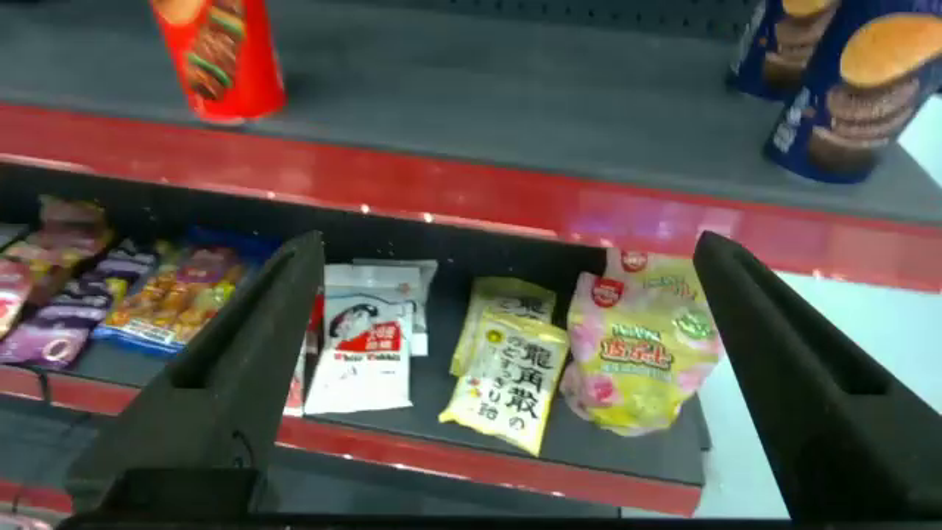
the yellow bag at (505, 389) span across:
12 centimeters
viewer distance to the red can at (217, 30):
29 centimeters
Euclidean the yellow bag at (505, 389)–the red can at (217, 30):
51 centimeters
